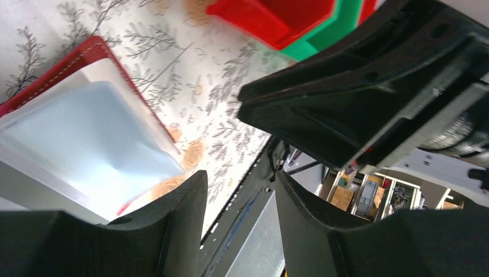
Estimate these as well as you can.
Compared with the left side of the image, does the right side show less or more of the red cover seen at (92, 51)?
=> less
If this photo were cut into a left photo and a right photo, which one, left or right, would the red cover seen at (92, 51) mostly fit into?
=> left
